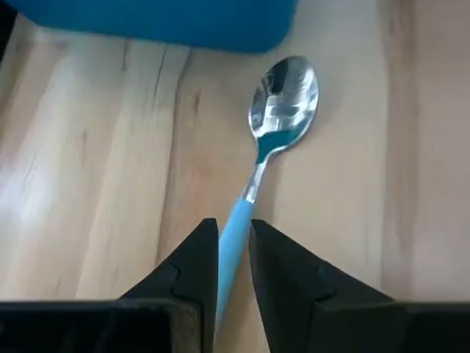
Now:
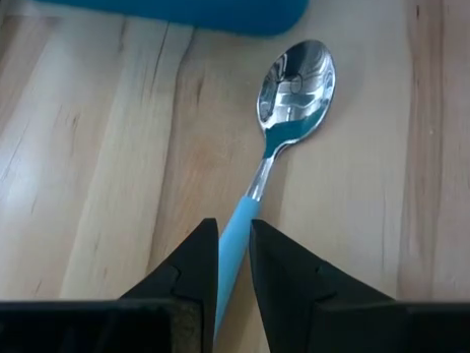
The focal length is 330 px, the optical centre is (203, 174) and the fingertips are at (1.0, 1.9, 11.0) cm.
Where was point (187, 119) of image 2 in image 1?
[186, 131]
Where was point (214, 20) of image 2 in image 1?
[208, 41]
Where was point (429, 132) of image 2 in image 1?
[406, 138]
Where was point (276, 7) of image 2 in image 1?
[262, 29]
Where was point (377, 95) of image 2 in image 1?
[357, 105]
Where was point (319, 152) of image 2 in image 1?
[307, 157]
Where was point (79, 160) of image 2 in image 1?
[90, 171]
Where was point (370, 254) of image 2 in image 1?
[356, 252]
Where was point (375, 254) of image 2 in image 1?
[360, 252]
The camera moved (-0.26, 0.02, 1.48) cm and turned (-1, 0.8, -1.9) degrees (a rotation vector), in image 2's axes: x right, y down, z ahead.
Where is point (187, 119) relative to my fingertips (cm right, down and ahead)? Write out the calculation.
In image 1: (186, 131)
Lens distortion: small
With the camera's turn undone = (186, 131) rotated by (1, -0.8, 1.9) degrees = (183, 124)
Parallax in y = 124 - 119 = 5 px, too small to triangulate
Depth ~ 15.1 cm
Right of the camera = (x - centre x) * depth / focal length = (187 - 203) * 15.1 / 330 = -0.7 cm
Down from the camera = (y - centre y) * depth / focal length = (119 - 174) * 15.1 / 330 = -2.5 cm
Offset = (right, down, depth) - fingertips = (-0.7, -2.5, 15.1) - (1.0, 1.9, 11.0) = (-1.7, -4.4, 4.1) cm
If I closed now, would that point be between the fingertips? no
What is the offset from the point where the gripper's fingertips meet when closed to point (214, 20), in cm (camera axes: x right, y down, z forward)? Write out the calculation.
In image 1: (208, 41)
Lens distortion: small
With the camera's turn undone = (208, 41) rotated by (1, -0.8, 1.9) degrees = (208, 34)
Parallax in y = 34 - 20 = 14 px
Pixels from centre = 34 - 174 = -140 px
Depth = (focal length * move down - pixels from centre * move ahead) / parallax = (330 * 0.02 - (-140) * 1.48) / 14 = (6.6 - (-207.2)) / 14 = 213.8 / 14 = 15.3 cm
Right of the camera = (x - centre x) * depth / focal length = (214 - 203) * 15.3 / 330 = 0.5 cm
Down from the camera = (y - centre y) * depth / focal length = (20 - 174) * 15.3 / 330 = -7.1 cm
Offset = (right, down, depth) - fingertips = (0.5, -7.1, 15.3) - (1.0, 1.9, 11.0) = (-0.5, -9.0, 4.3) cm
If I closed now, would that point be between the fingertips? no
